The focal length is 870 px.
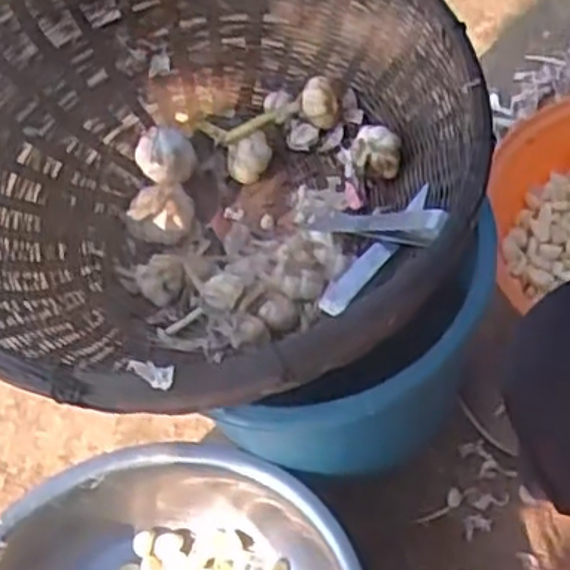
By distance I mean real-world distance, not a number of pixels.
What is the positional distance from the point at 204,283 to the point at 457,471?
1.121 feet

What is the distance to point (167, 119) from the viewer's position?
0.758m

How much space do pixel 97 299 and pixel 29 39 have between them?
217 mm

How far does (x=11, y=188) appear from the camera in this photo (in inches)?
28.01

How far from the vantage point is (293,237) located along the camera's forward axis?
67.0 cm

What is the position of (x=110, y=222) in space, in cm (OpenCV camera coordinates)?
(-13.8, -4.9, 72.4)

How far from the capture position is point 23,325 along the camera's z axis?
64.4cm

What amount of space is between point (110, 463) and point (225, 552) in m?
0.139

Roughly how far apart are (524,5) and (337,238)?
0.614 meters

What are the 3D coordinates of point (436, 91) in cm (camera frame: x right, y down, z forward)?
(11.8, -14.9, 67.3)

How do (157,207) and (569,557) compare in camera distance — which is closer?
(157,207)

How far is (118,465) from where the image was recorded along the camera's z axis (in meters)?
0.779

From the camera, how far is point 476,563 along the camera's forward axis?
0.778 m

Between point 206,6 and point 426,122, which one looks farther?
point 206,6

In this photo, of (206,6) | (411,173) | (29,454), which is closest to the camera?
(411,173)

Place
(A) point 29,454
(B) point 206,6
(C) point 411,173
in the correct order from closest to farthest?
(C) point 411,173 < (B) point 206,6 < (A) point 29,454

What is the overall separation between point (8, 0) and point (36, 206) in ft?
0.514

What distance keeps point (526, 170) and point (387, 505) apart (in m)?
0.377

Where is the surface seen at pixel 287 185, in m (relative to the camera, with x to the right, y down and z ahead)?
(0.004, -0.081, 0.726)

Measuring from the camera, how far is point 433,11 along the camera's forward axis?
63.8 centimetres

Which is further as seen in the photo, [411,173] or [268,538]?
[268,538]

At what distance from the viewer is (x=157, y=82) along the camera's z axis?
2.489 feet

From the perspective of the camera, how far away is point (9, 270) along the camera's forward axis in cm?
67.6
